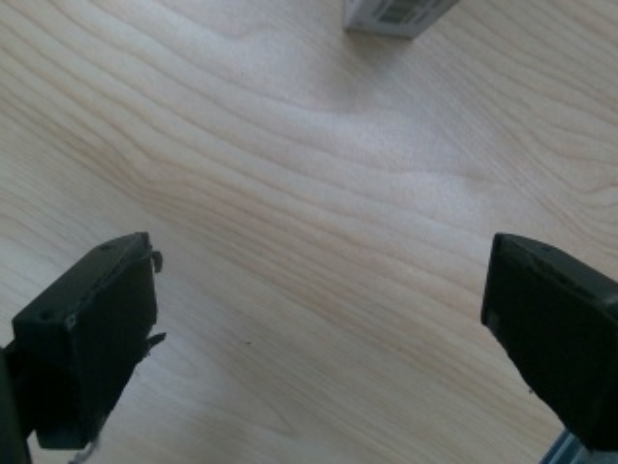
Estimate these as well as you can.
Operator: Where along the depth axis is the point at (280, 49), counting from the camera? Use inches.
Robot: It's about 6.2 in away.
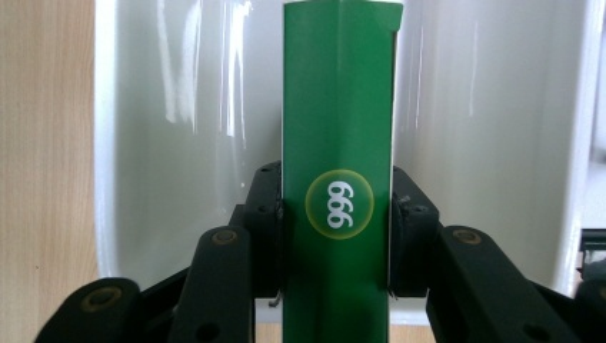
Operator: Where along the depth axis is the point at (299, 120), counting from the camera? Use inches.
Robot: It's about 3.1 in away.
